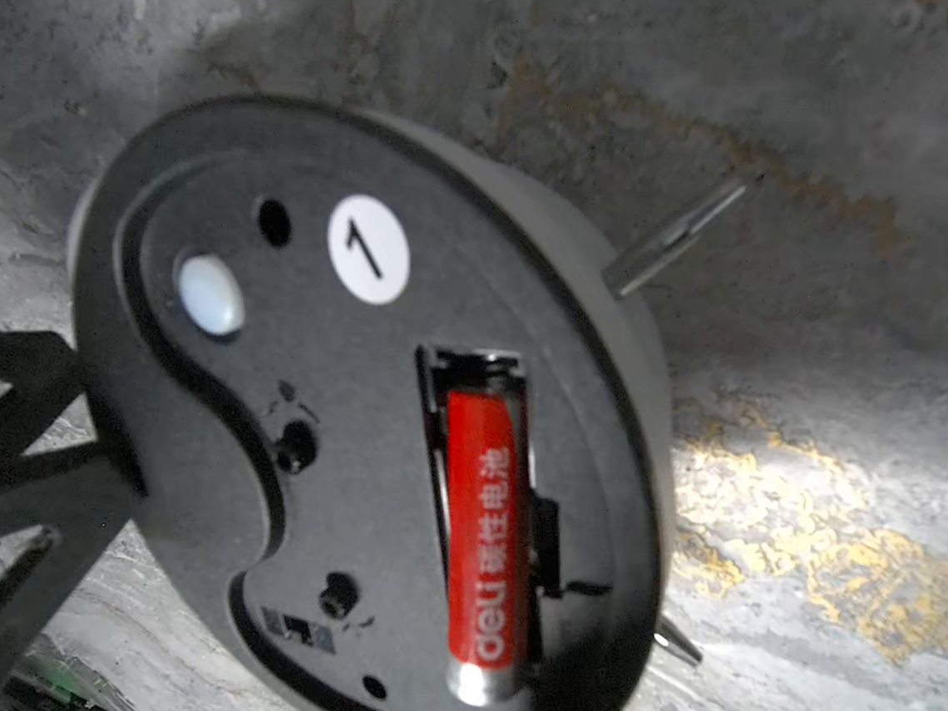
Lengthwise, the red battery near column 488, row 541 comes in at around 48 millimeters.
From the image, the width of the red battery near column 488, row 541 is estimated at 12 millimeters.
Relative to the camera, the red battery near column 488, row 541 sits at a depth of 82 millimeters.
